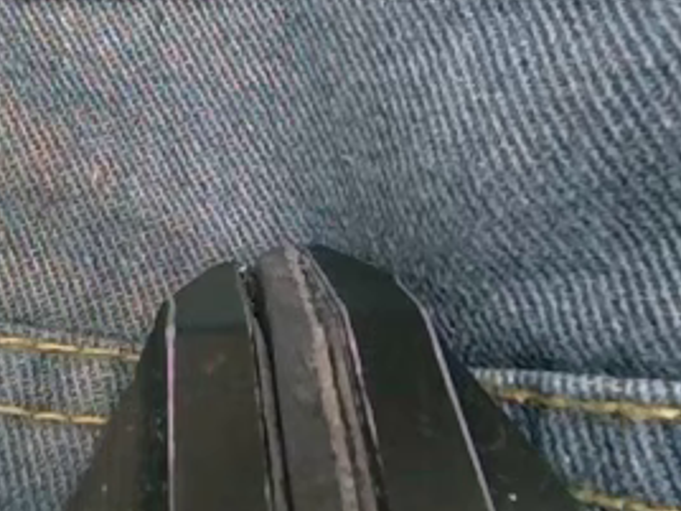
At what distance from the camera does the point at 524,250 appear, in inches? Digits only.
3.5
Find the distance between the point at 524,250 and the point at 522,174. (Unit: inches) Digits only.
0.3
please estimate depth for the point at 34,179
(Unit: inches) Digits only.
3.8
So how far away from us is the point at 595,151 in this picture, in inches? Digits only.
3.3
